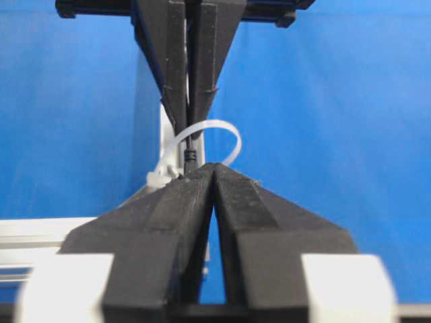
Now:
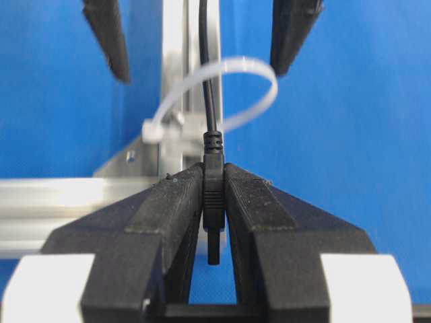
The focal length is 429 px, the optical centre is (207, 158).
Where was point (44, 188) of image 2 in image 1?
[73, 220]
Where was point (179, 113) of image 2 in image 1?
[173, 167]
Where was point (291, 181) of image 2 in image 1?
hidden
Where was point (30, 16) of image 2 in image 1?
[61, 107]
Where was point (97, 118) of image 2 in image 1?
[110, 178]
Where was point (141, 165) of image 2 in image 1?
hidden
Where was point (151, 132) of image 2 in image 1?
[154, 180]
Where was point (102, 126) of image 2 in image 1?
[113, 184]
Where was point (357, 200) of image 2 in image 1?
hidden
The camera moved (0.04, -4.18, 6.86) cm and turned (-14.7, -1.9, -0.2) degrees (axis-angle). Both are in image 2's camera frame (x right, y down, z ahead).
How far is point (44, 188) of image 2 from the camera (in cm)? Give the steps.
In image 1: (73, 220)
Lens distortion: small
With the camera's turn undone = (73, 220) rotated by (14.7, 1.9, 0.2) degrees = (89, 109)
Parallax in y = 109 - 188 = -79 px
Pixels from centre = 109 - 158 = -49 px
Depth = (focal length · move down - pixels from centre · move ahead) / parallax = (429 · (-4.18) - (-49) · 6.86) / (-79) = (-1793.22 - (-336.14)) / (-79) = -1457.08 / (-79) = 18.4 cm
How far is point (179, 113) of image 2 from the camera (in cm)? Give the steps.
In image 1: (173, 167)
Lens distortion: small
With the camera's turn undone = (173, 167) rotated by (14.7, 1.9, 0.2) degrees = (187, 55)
Parallax in y = 55 - 113 = -58 px
Pixels from centre = 55 - 158 = -103 px
Depth = (focal length · move down - pixels from centre · move ahead) / parallax = (429 · (-4.18) - (-103) · 6.86) / (-58) = (-1793.22 - (-706.58)) / (-58) = -1086.64 / (-58) = 18.7 cm
